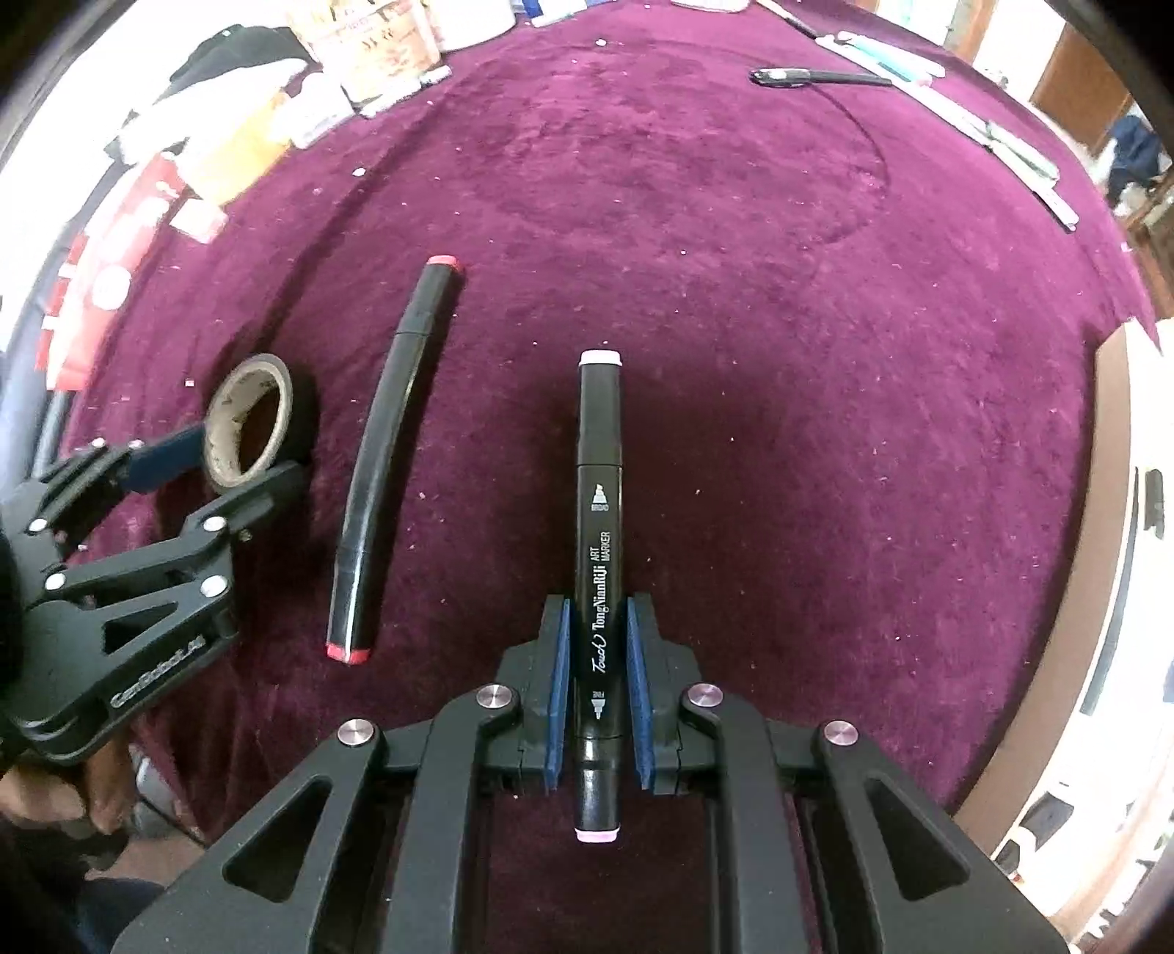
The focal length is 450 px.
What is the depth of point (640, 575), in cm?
13.0
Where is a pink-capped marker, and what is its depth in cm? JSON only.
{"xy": [600, 573], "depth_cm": 11.6}
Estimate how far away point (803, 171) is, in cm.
15.4
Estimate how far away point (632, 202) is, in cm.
15.6
